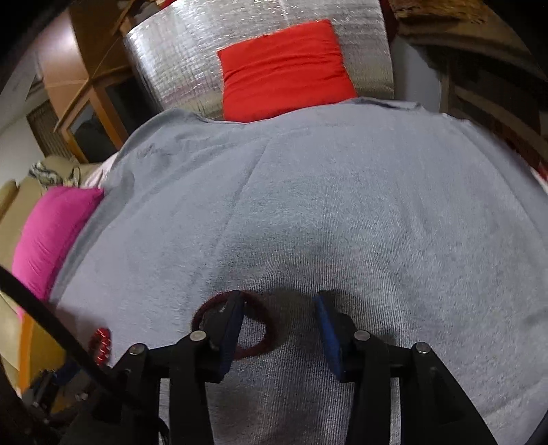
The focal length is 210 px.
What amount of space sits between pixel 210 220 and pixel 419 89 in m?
0.907

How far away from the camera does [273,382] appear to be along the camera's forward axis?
99 millimetres

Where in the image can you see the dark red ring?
[260, 329]

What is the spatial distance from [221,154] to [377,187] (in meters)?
0.264

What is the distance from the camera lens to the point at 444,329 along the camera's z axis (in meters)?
0.089

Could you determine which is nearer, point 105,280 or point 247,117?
point 105,280

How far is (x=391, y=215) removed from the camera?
0.151 m

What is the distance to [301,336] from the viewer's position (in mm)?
113

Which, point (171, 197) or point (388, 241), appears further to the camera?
point (171, 197)

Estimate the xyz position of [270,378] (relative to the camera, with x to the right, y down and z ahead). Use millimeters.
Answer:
(-4, 77, 101)

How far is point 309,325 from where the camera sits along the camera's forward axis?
116 millimetres

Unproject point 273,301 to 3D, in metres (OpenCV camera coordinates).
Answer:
(-0.002, 0.038, 0.132)

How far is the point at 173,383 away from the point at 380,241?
147 mm

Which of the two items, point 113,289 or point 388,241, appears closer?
point 388,241

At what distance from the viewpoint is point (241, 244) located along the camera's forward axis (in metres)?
0.174

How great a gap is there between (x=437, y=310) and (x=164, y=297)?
20.6 centimetres

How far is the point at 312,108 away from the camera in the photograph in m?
0.399

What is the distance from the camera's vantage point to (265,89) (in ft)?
1.576
